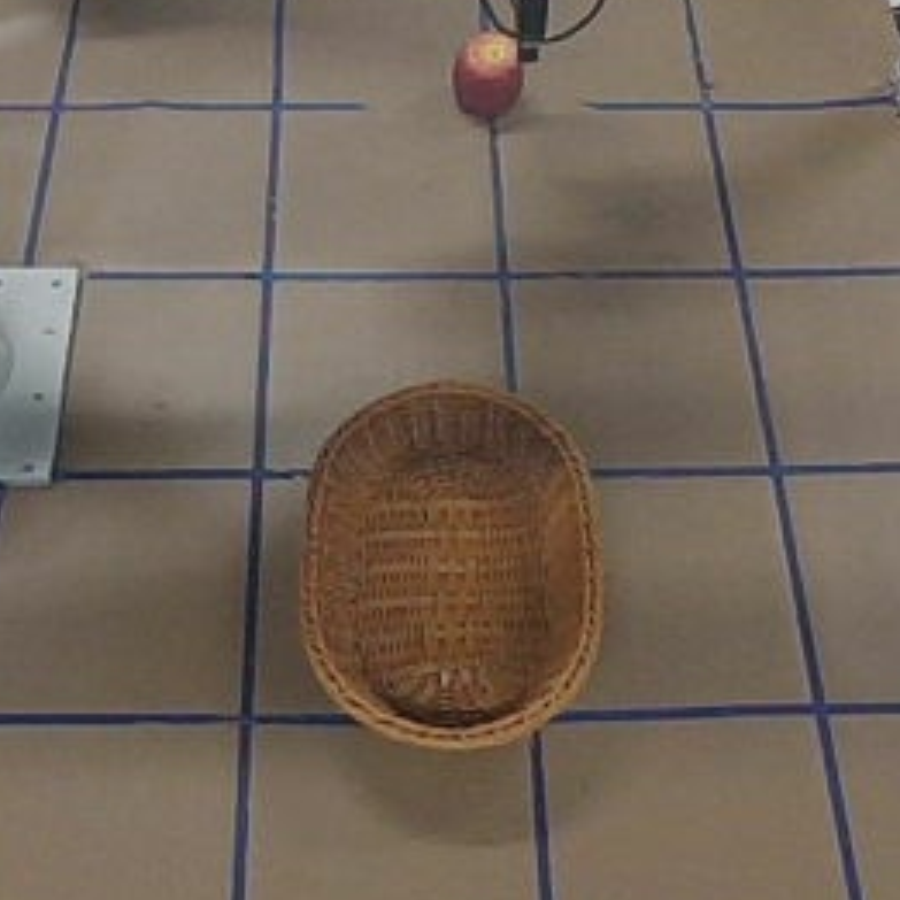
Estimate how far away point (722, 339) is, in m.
1.257
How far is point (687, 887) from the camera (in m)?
0.987
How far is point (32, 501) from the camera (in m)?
1.168
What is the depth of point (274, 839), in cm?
100.9
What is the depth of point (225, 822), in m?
1.020
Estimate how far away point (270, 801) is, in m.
1.027
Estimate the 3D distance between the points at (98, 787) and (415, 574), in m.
0.320
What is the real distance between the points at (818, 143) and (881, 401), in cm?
34.4
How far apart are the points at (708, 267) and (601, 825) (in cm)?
60.5
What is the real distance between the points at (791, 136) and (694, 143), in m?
0.107
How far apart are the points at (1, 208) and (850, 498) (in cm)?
90.7
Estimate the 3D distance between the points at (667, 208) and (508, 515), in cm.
43.0
